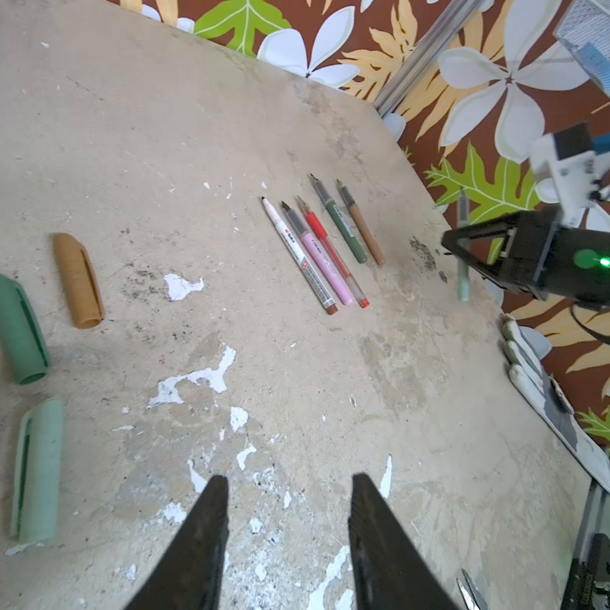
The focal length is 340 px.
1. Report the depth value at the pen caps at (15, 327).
173 millimetres.
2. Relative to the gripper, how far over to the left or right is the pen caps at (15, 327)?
Left by 139 millimetres.
